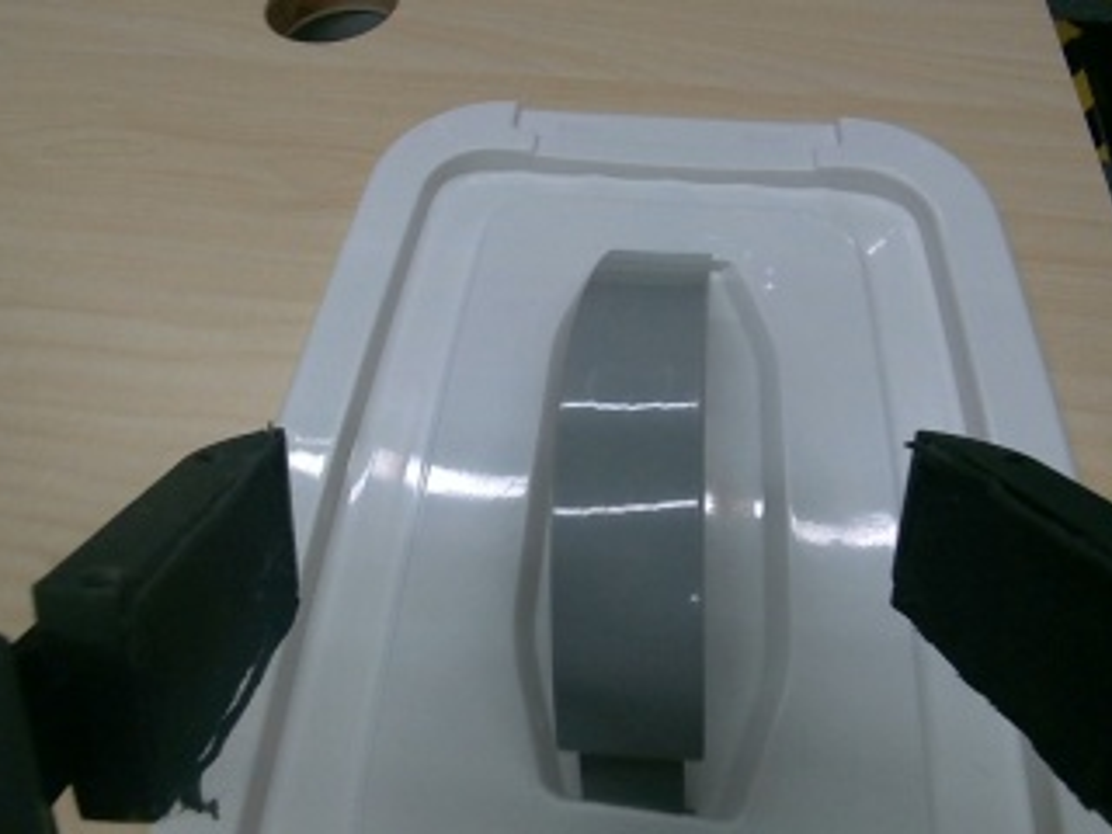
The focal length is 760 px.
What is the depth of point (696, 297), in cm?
14.2
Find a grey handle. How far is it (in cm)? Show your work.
Location: (644, 522)
Edge pixels: (550, 537), (703, 538)
Size in pixels = √((703 - 550)² + (538 - 537)²) = 153 px
Actual size ≈ 2.4 cm
Depth = focal length · actual size / size in pixels = 760 · 2.4 / 153 = 11.9 cm
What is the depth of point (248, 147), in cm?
23.8
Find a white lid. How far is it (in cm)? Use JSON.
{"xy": [470, 432], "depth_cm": 17.1}
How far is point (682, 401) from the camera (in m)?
0.127
